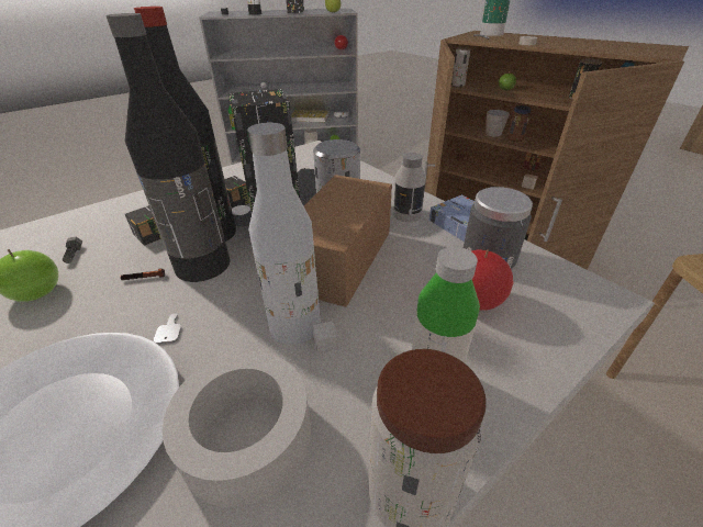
measured depth of the point at (564,358) (inches): 16.2
the point at (174,372) range from camera (inches): 15.1
the bottle at pixel (410,189) camera depth (inches): 23.4
camera depth of the jar at pixel (499,223) (inches): 18.8
line length the jar at pixel (499,223) to the bottle at pixel (410,189) (inches): 6.4
the point at (229,289) depth value (inches): 19.9
